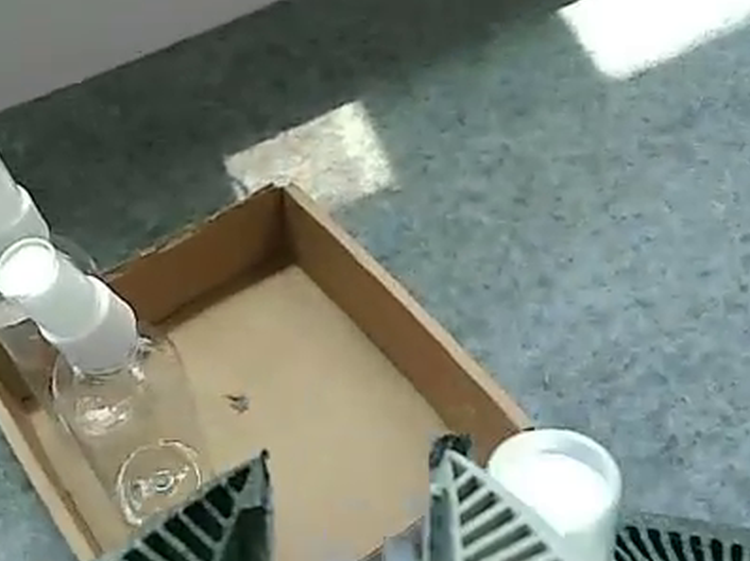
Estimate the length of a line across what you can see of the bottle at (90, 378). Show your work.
Real span ≈ 3.8 cm
Edge pixels: (52, 403), (156, 336)
Span in the image = sqrt((156 - 52)^2 + (403 - 336)^2) = 124 px
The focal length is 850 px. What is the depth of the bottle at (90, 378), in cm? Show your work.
Distance = focal length * real span / span in the image = 850 * 3.8 / 124 = 26.0 cm
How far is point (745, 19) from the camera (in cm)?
47.0
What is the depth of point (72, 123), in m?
0.455
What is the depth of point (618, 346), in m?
0.359
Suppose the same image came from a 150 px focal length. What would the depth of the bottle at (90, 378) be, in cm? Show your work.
Distance = focal length * real span / span in the image = 150 * 3.8 / 124 = 4.6 cm
